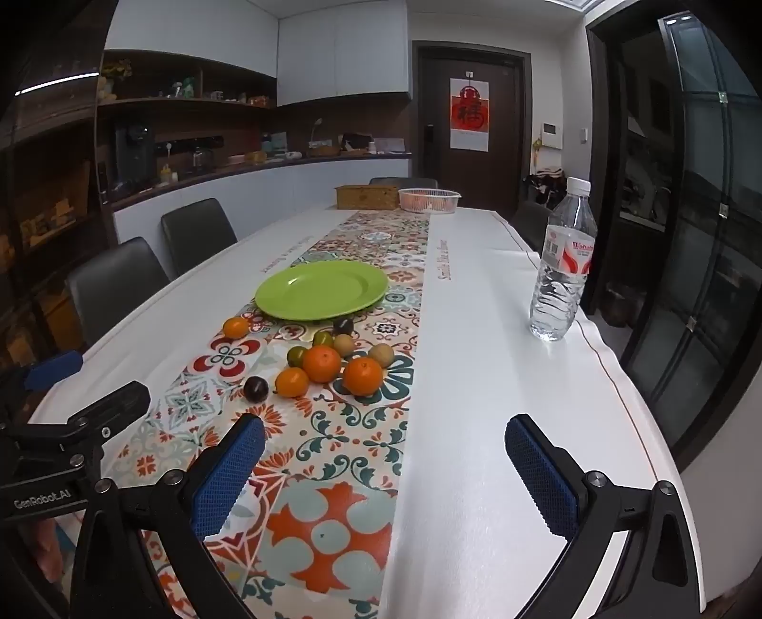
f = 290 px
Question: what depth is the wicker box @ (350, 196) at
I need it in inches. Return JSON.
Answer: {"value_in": 45.7}

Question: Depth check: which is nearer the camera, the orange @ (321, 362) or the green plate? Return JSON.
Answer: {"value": "orange"}

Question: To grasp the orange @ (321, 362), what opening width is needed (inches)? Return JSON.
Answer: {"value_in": 1.6}

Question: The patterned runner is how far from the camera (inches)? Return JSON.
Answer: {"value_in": 6.5}

